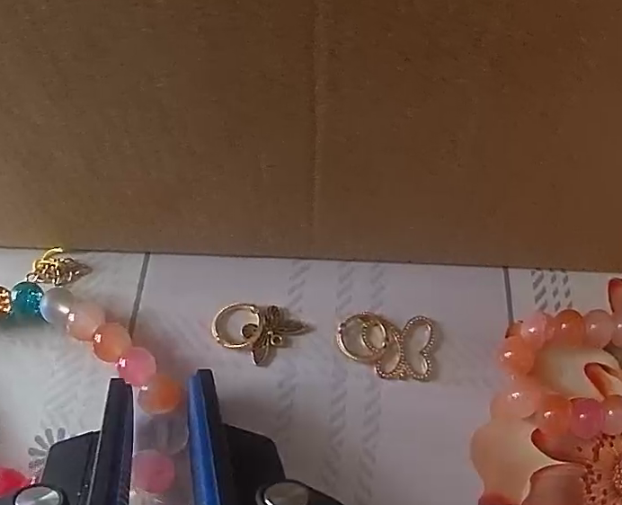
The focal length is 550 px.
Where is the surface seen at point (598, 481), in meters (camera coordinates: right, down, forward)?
(0.078, 0.055, 0.120)

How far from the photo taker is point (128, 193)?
0.406 ft

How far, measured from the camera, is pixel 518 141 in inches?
4.04

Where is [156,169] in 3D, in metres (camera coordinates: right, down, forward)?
(-0.033, -0.018, 0.115)

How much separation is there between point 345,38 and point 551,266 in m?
0.096

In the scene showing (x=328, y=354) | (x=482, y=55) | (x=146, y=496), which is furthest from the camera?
(x=328, y=354)

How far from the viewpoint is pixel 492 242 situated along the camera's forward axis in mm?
137

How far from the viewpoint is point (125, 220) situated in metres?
0.134

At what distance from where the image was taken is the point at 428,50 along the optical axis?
0.085 m

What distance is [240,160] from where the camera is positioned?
0.112 metres

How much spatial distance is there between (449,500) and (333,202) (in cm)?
7.5

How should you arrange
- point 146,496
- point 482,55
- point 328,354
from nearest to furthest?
point 482,55
point 146,496
point 328,354

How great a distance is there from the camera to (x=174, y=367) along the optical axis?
0.433 feet

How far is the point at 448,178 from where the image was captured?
4.51 inches

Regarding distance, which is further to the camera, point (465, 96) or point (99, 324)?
point (99, 324)

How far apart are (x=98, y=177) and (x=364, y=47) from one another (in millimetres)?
68

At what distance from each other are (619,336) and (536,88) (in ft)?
0.310

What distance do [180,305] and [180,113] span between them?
5.8 cm

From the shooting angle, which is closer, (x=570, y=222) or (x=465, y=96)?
(x=465, y=96)

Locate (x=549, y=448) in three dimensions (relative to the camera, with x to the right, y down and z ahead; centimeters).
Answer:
(6.4, 4.8, 12.6)

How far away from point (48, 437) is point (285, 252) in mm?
77

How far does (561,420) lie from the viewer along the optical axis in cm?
13.0
